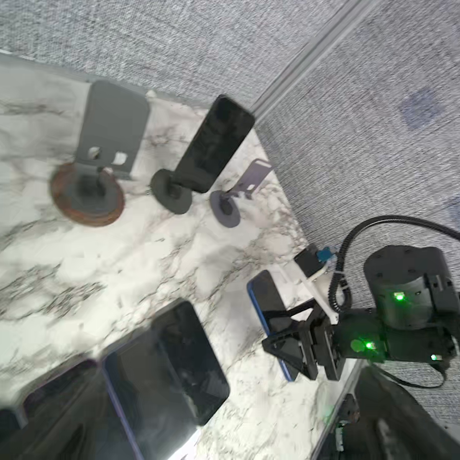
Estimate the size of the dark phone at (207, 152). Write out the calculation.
Real size ≈ 14.2 cm
Edge pixels: (185, 186), (239, 105)
Size in pixels = √((239 - 185)² + (186 - 105)²) = 97 px
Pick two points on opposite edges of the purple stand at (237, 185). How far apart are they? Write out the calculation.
Real size ≈ 13.7 cm
Edge pixels: (217, 219), (255, 159)
Size in pixels = √((255 - 217)² + (219 - 159)²) = 71 px
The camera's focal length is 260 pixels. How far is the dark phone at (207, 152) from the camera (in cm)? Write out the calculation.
Distance from the camera = focal length · real size / size in pixels = 260 · 14.2 / 97 = 38.1 cm
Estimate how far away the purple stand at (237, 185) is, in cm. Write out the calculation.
Distance from the camera = focal length · real size / size in pixels = 260 · 13.7 / 71 = 50.2 cm
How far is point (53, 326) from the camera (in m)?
0.280
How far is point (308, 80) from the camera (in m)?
0.721
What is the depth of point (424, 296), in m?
0.234
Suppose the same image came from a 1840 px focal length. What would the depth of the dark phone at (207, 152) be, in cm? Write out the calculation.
Distance from the camera = focal length · real size / size in pixels = 1840 · 14.2 / 97 = 269.4 cm
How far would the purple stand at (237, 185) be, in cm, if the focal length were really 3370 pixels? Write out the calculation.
Distance from the camera = focal length · real size / size in pixels = 3370 · 13.7 / 71 = 650.3 cm
